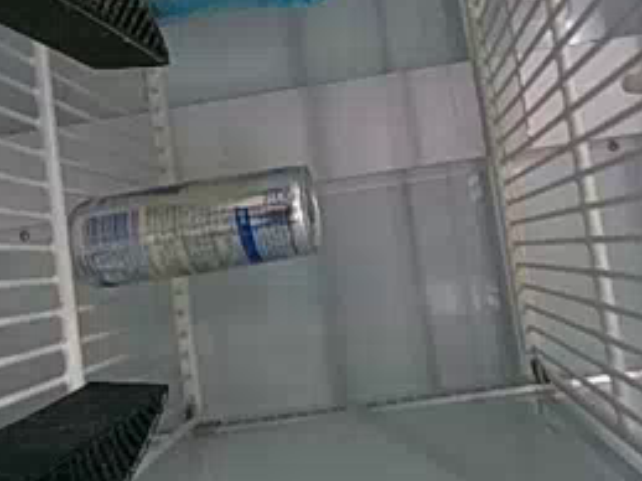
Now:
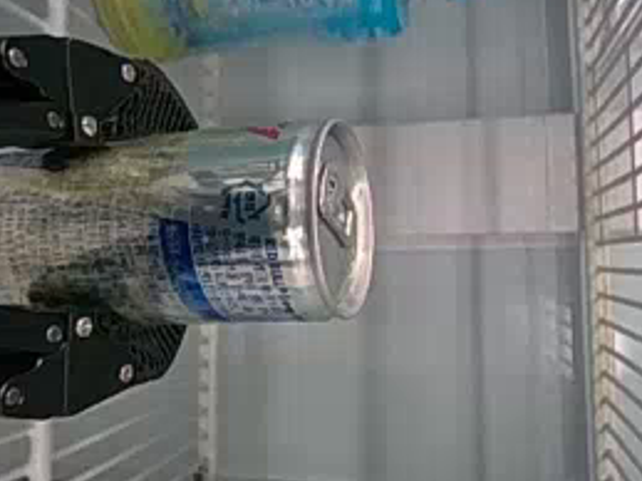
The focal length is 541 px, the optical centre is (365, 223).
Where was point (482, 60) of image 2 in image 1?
[390, 24]
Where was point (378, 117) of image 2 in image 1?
[309, 78]
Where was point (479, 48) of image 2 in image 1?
[387, 13]
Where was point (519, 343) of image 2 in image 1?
[449, 254]
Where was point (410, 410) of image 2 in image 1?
[367, 325]
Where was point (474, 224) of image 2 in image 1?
[401, 161]
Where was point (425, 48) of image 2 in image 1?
[341, 17]
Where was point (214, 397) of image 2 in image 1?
[192, 342]
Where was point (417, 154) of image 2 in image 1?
[347, 107]
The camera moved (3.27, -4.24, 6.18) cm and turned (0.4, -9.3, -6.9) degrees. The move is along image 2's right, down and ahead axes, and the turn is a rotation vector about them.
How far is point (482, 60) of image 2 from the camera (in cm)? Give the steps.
Match in image 1: (390, 24)
Lens distortion: small
Corrected for the turn = (390, 24) rotated by (-0.4, 9.3, 6.9) degrees = (503, 33)
Shift in y = 33 − 60 = -27 px
Pixels from centre = 33 − 223 = -190 px
Depth = (focal length × move down − pixels from centre × move ahead) / shift = (541 × (-4.24) − (-190) × 6.18) / (-27) = (-2293.84 − (-1174.2)) / (-27) = -1119.64 / (-27) = 41.5 cm
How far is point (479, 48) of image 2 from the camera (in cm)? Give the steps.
Match in image 1: (387, 13)
Lens distortion: small
Corrected for the turn = (387, 13) rotated by (-0.4, 9.3, 6.9) degrees = (502, 22)
Shift in y = 22 − 48 = -26 px
Pixels from centre = 22 − 223 = -201 px
Depth = (focal length × move down − pixels from centre × move ahead) / shift = (541 × (-4.24) − (-201) × 6.18) / (-26) = (-2293.84 − (-1242.18)) / (-26) = -1051.66 / (-26) = 40.4 cm
